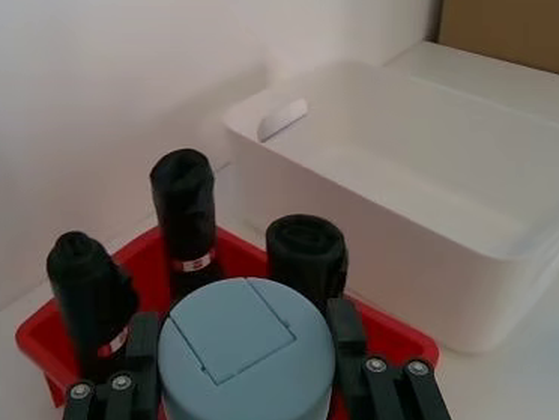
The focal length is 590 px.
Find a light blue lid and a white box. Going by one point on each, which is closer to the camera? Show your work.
Light blue lid: at (245, 353), depth ≈ 16.6 cm
White box: at (460, 196), depth ≈ 60.4 cm
Compare the depths: 16.6 < 60.4
Answer: light blue lid
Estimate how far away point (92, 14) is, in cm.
49.2
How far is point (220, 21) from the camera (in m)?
0.61
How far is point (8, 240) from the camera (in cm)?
50.6
